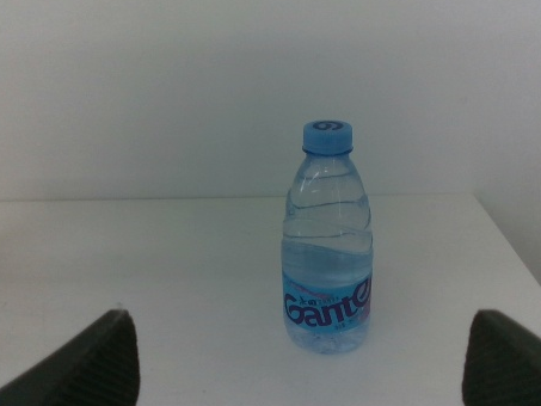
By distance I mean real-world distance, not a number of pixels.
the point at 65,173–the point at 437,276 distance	17.4 inches.
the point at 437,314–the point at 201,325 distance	7.4 inches.
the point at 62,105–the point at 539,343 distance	23.9 inches.
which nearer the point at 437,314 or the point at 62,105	The point at 437,314.
